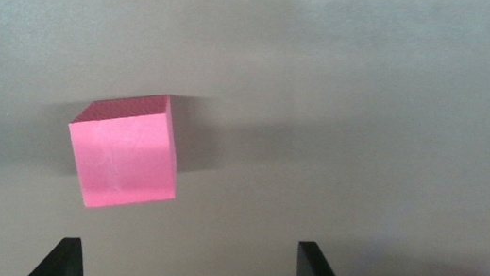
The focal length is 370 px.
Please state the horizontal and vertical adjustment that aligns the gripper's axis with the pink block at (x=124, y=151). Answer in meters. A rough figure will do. Left: 0.05 meters, up: 0.04 meters
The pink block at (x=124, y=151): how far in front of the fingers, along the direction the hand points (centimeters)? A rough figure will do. Around 7 centimeters
